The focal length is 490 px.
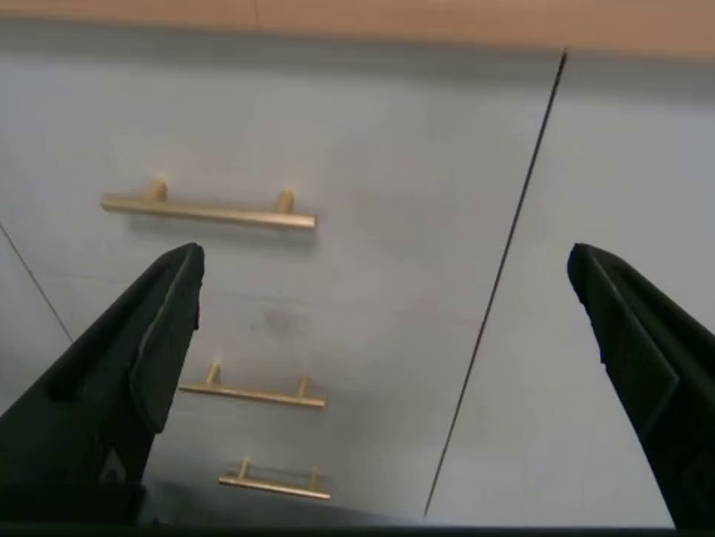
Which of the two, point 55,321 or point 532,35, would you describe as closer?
point 532,35

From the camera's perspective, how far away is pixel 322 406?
1.625 ft

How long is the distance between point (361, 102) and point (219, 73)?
76mm

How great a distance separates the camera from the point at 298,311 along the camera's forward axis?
1.344ft

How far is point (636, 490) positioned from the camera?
0.61 meters

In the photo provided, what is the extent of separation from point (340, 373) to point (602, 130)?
1.038ft

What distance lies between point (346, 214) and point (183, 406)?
1.208 feet

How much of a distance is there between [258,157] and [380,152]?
7.5 centimetres

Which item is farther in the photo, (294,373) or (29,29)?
(294,373)

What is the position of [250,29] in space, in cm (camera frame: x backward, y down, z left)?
(-23.3, -11.6, 5.1)

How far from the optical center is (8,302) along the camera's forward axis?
44.7 centimetres

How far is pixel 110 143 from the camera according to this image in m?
0.30

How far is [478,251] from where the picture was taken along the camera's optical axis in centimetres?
33.6

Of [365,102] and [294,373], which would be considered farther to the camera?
[294,373]

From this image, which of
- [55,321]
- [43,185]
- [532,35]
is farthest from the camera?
[55,321]

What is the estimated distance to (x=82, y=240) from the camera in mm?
373

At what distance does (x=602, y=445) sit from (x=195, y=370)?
1.455ft

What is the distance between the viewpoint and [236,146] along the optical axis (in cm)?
29.1

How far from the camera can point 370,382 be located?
1.585 ft

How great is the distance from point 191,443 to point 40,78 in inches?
20.32

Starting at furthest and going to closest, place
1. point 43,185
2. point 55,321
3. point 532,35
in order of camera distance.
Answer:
point 55,321
point 43,185
point 532,35

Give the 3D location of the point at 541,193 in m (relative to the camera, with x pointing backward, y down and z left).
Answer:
(-0.293, -0.045, -0.111)

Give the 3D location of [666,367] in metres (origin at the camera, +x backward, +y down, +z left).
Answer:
(-0.086, 0.018, -0.055)
